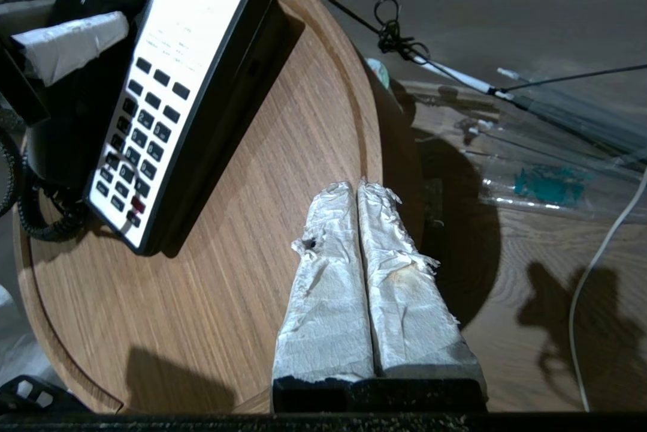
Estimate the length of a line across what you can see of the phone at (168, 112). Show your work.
Real size ≈ 9.4 cm
Edge pixels: (120, 93), (237, 139)
Apparent size = sqrt((237 - 120)^2 + (139 - 93)^2) = 126 px
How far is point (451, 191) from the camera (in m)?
0.784
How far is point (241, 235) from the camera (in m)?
0.292
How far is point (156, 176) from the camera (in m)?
0.280
